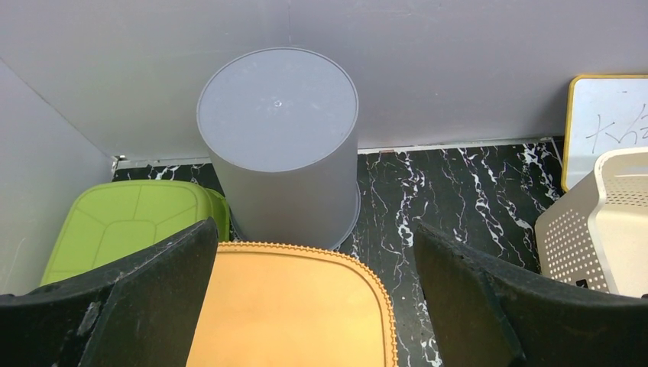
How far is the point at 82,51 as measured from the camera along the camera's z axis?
470mm

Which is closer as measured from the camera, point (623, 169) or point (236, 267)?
point (236, 267)

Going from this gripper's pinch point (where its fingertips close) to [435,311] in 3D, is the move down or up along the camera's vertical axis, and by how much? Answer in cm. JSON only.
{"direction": "down", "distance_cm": 2.7}

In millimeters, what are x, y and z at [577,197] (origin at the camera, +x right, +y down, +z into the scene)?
(367, 15, 462)

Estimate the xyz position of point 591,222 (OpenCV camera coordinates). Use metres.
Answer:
(0.364, 0.047, 0.433)

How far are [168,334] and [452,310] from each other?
9.0cm

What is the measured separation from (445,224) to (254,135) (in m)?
0.406

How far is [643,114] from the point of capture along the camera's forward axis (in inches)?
22.84

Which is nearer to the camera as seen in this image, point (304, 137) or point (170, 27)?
point (304, 137)

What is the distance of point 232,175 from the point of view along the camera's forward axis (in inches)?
15.00

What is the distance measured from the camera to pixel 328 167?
0.377 m

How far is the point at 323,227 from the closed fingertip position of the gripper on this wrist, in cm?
35.8

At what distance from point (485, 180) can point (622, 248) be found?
249mm

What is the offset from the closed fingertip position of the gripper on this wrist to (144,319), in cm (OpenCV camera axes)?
(-4.5, 1.7, -6.1)

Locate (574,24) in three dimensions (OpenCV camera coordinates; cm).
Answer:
(37.9, -24.1, 48.2)

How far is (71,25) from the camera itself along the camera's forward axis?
0.435 meters

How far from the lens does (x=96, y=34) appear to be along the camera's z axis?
449 millimetres

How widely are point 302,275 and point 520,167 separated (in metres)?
0.580

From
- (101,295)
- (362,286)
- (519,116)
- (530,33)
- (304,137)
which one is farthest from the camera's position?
(519,116)

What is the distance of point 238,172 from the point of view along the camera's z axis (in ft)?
1.204

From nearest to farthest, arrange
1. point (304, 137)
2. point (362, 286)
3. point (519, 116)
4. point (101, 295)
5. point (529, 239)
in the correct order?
point (101, 295)
point (362, 286)
point (304, 137)
point (529, 239)
point (519, 116)

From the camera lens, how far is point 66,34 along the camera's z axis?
44.5 cm

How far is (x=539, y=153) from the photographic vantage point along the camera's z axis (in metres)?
0.673

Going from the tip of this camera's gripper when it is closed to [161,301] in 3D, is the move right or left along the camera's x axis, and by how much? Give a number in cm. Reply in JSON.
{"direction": "left", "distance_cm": 4.4}

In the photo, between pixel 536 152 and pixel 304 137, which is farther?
pixel 536 152

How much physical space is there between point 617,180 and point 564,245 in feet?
0.446
